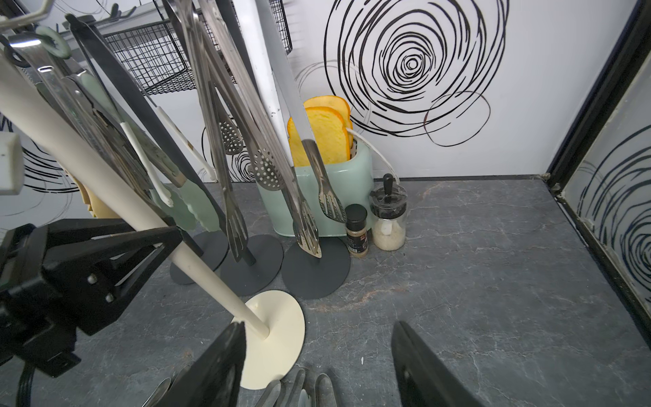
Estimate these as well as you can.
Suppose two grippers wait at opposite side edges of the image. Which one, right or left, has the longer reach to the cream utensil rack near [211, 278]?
Right
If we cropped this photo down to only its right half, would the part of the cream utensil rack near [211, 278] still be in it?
No
